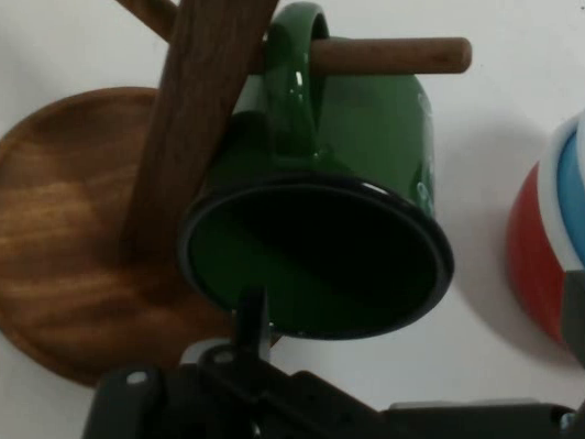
[request] Find the distance between the spot at (463, 83) and the camera. Answer in a sentence.
[reply] In camera coordinates, the spot at (463, 83) has a depth of 17.9 in.
[request] What's the distance between the spot at (558, 381) and the spot at (0, 437)? Answer in a sentence.
[reply] The actual distance between the spot at (558, 381) and the spot at (0, 437) is close to 11.1 in.
[request] Check the photo: how much farther is the spot at (332, 14) than the spot at (66, 156)? Answer in a sentence.
[reply] Subtracting the depth of the spot at (66, 156) from that of the spot at (332, 14) gives 5.0 in.
[request] Guess how far the spot at (517, 242) is from the lens. Answer in a sentence.
[reply] From the lens, the spot at (517, 242) is about 14.0 in away.
